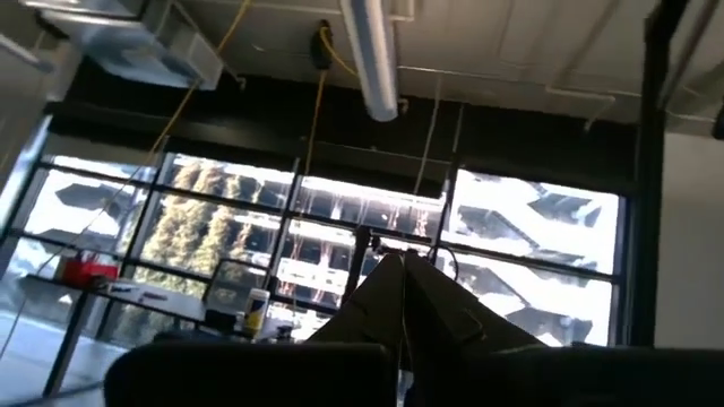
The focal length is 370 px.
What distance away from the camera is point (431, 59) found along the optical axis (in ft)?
9.199

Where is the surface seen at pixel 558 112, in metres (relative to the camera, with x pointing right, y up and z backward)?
(1.626, 0.798, -3.066)

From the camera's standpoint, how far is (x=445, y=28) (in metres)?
2.504

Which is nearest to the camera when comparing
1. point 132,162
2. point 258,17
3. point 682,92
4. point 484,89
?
point 682,92

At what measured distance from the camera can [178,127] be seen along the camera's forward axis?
3.610 m

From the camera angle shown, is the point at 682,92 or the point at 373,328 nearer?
the point at 373,328

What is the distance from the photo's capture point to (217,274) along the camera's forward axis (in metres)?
2.662

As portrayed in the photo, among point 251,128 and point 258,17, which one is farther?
point 251,128

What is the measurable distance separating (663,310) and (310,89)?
3.305 m

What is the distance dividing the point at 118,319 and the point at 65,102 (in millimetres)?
2284

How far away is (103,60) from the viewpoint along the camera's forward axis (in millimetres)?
3276

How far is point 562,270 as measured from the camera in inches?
126.21

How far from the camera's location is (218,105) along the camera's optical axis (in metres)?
3.589

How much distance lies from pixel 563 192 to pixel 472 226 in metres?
0.859

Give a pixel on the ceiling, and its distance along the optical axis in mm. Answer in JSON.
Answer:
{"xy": [475, 57], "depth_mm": 2685}

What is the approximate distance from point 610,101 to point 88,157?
4876 mm

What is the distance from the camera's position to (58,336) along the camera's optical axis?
3157 mm

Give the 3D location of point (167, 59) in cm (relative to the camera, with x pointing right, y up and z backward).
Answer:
(-162.8, 122.0, -299.4)
